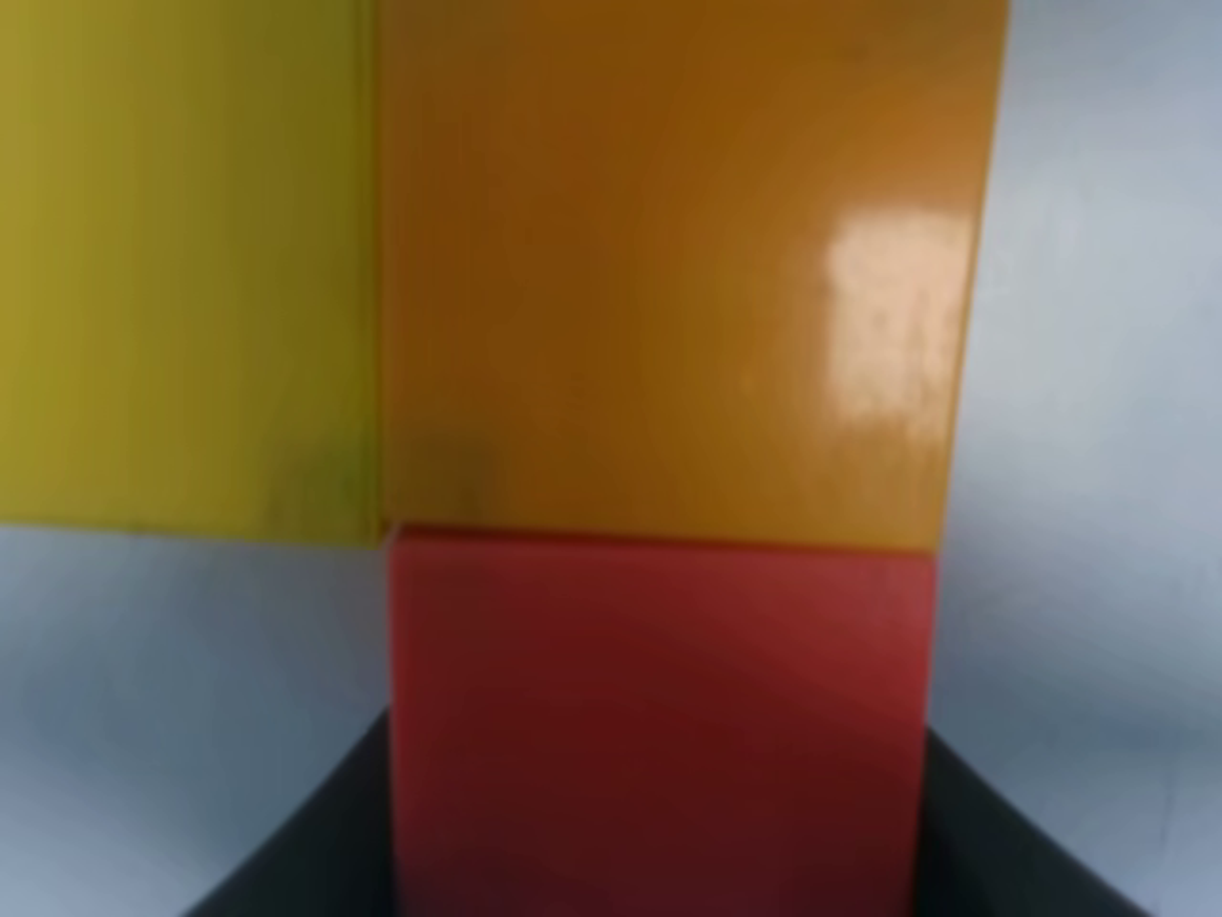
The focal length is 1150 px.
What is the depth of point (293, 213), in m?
0.08
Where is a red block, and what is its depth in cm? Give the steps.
Location: (659, 709)
Edges: (392, 725), (923, 725)
Size in pixels = 923 - 392 = 531 px
Real size ≈ 3.6 cm
Distance from the camera = focal length · real size / size in pixels = 1150 · 3.6 / 531 = 7.8 cm
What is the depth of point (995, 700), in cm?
12.3
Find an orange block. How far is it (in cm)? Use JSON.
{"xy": [669, 268], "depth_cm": 7.3}
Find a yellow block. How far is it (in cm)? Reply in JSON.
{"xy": [182, 251], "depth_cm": 7.7}
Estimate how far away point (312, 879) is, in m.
0.07
